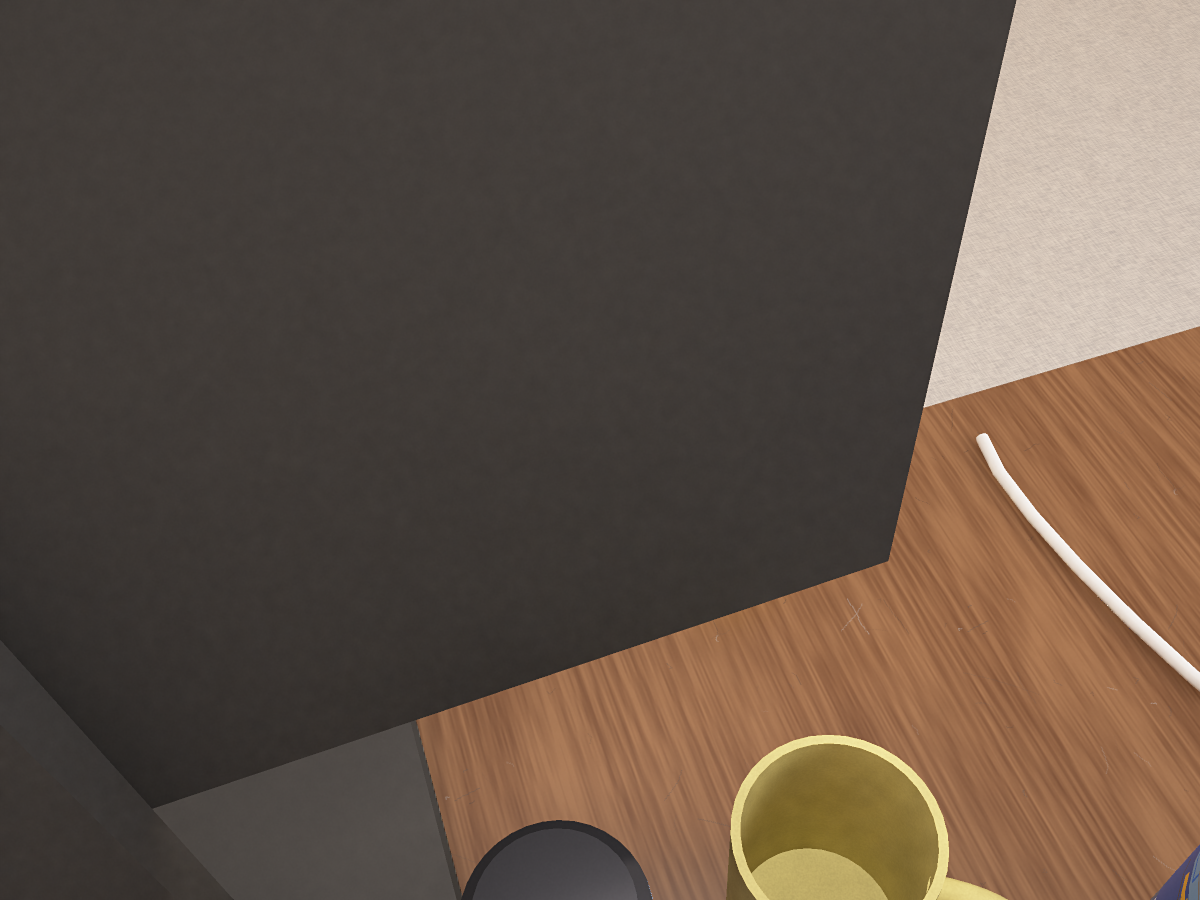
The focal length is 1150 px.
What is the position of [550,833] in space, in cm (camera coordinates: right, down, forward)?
(-1.4, 10.7, 32.1)

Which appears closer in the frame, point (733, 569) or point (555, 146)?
point (555, 146)

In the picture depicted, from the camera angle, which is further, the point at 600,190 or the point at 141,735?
the point at 141,735

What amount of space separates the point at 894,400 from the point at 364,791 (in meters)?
0.27

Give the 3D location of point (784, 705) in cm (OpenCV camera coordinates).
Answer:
(7.8, 10.8, 48.8)

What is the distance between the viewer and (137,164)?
0.699 feet

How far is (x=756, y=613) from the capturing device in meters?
0.52

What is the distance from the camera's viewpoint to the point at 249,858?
44.9 cm

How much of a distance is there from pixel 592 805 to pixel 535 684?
2.39 inches

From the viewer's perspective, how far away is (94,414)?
0.825ft

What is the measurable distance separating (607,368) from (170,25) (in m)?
0.13

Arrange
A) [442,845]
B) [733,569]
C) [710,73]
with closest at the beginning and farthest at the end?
1. [710,73]
2. [733,569]
3. [442,845]

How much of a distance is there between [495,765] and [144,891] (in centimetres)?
15.5

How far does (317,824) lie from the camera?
1.498ft

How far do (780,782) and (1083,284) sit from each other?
1767 mm

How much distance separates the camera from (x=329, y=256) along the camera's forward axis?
242 millimetres

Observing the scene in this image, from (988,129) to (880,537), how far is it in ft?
6.71

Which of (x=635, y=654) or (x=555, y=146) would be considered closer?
(x=555, y=146)

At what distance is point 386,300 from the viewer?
255 millimetres

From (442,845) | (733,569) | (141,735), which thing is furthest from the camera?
(442,845)

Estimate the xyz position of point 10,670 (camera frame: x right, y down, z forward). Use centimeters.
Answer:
(-14.9, 5.6, 29.2)

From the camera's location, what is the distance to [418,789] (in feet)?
1.52

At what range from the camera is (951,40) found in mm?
255
